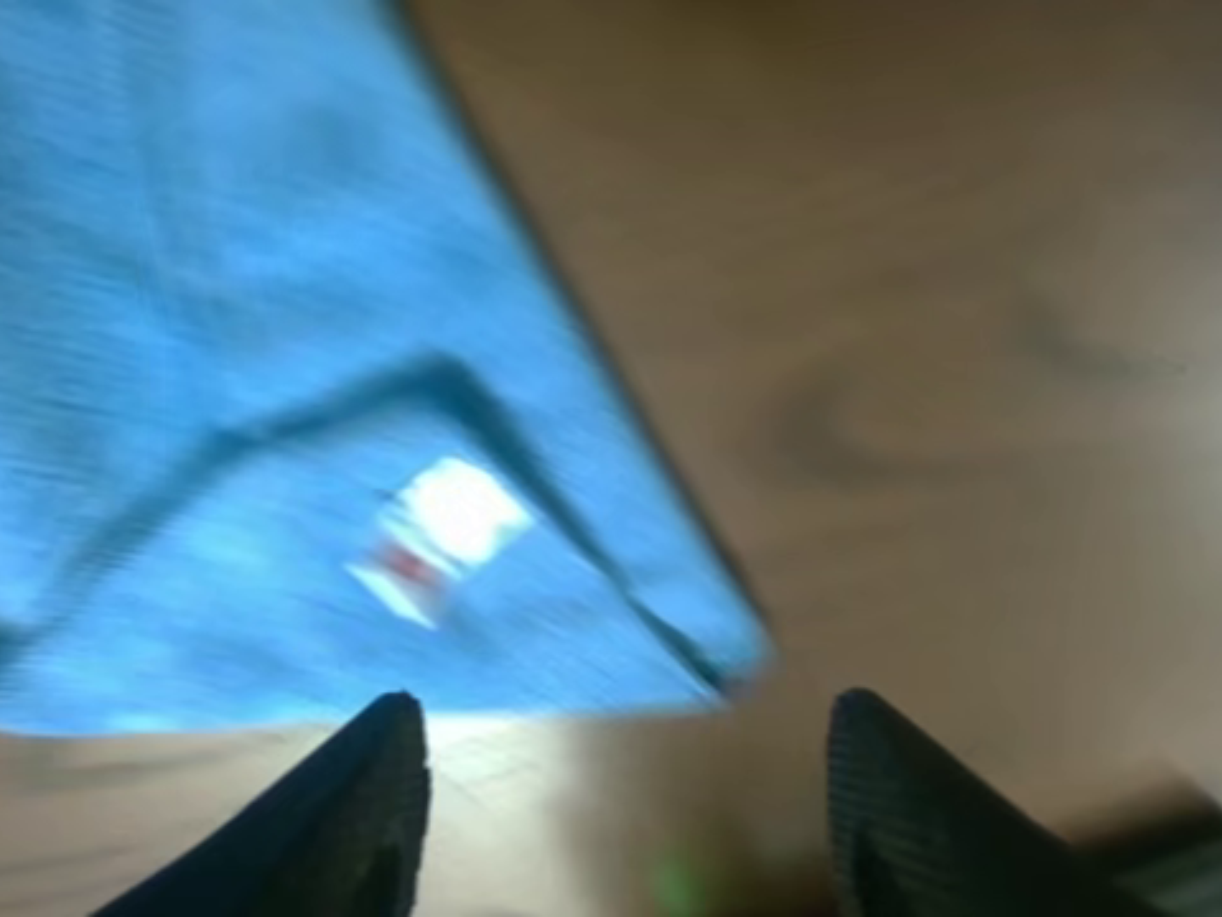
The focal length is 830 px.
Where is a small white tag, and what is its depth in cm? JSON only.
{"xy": [451, 520], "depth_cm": 22.5}
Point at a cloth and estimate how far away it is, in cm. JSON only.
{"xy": [192, 314], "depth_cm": 20.2}
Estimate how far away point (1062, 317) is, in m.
0.234
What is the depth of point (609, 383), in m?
0.222
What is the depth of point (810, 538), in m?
0.244
